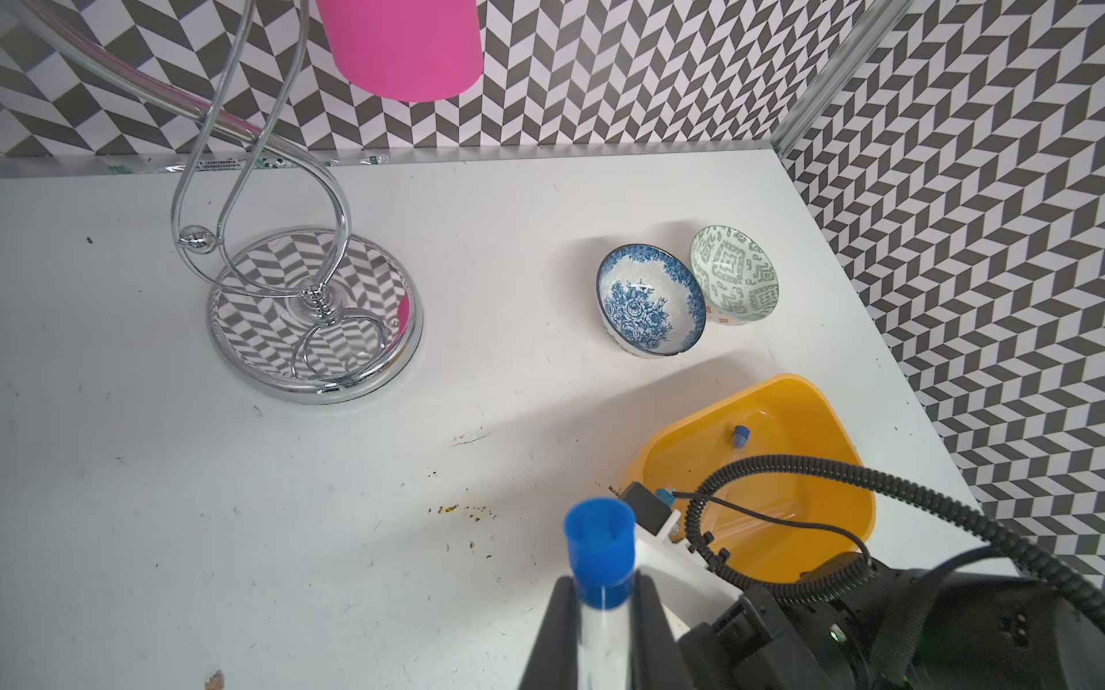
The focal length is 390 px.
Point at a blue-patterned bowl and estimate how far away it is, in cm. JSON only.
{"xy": [650, 295], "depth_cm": 44.2}
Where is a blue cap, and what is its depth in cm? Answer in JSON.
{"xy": [600, 523], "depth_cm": 8.4}
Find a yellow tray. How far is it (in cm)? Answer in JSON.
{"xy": [784, 410], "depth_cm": 43.5}
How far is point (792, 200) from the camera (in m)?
0.637
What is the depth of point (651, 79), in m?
0.494
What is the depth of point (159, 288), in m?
0.307
